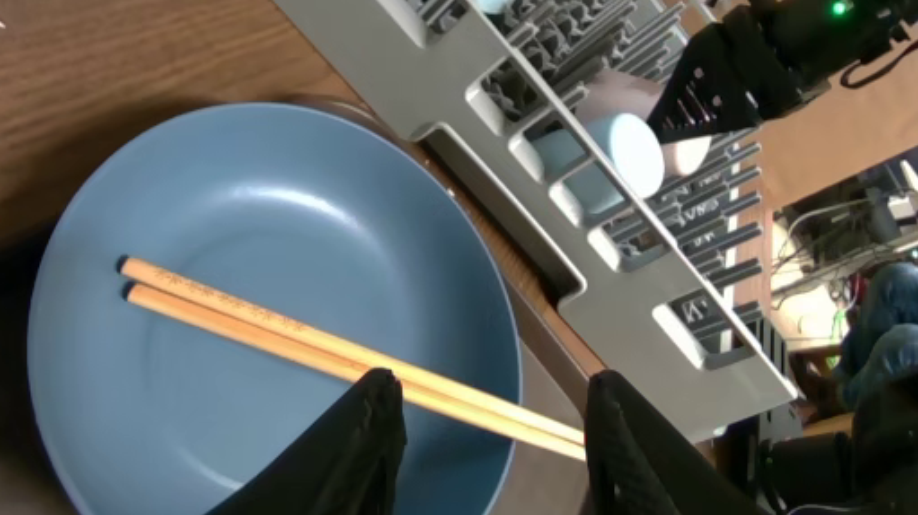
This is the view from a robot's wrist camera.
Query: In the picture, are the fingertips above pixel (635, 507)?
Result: Yes.
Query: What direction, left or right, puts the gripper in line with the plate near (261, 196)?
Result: Left.
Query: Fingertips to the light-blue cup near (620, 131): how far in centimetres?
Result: 29.8 centimeters.
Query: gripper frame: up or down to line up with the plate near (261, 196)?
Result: Down.
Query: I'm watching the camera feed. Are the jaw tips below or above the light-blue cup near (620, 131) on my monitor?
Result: Below.
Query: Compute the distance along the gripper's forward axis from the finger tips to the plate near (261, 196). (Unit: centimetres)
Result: 17.7 centimeters.
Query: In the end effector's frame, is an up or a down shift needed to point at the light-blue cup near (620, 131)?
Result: Down.
